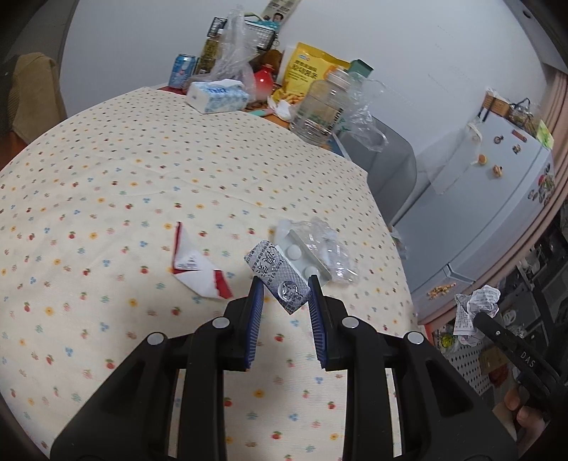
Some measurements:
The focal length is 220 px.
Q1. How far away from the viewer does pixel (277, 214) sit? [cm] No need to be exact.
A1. 28 cm

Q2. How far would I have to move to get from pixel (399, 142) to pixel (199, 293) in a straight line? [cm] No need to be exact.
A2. 112 cm

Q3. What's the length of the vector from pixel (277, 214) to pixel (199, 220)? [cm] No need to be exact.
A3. 10 cm

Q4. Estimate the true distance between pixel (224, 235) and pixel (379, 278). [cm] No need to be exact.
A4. 22 cm

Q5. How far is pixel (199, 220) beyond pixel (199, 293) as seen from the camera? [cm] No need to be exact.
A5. 5 cm

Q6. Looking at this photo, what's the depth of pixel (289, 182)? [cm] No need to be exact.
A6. 36 cm

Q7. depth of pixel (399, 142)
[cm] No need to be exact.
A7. 93 cm

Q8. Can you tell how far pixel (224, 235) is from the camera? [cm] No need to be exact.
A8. 22 cm

